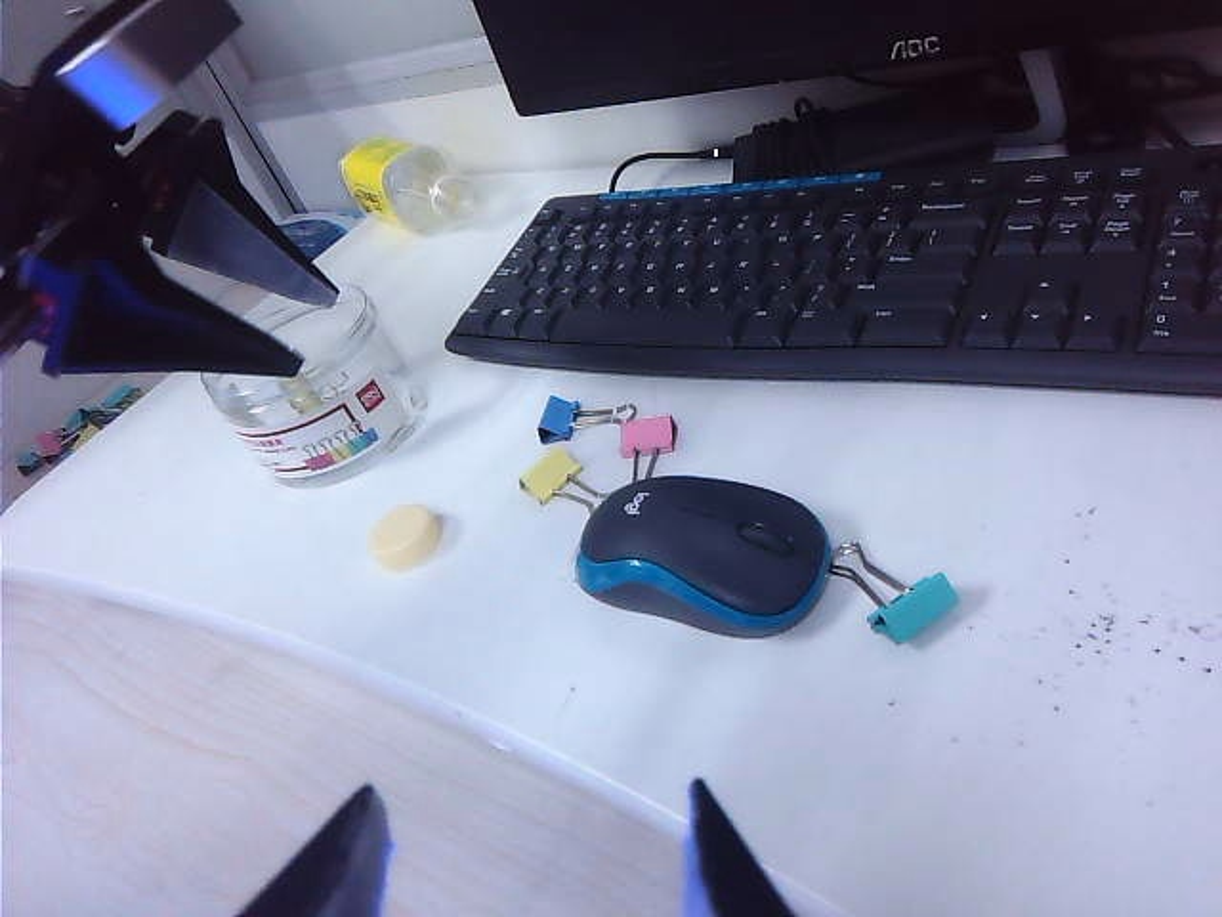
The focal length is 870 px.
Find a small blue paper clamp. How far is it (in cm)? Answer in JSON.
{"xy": [562, 419], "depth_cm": 43.8}
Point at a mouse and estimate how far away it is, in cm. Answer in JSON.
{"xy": [715, 554], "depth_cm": 30.4}
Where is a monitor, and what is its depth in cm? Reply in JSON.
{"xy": [566, 56], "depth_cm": 53.2}
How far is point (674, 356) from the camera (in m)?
0.432
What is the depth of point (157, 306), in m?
0.321
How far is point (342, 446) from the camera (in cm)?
46.1
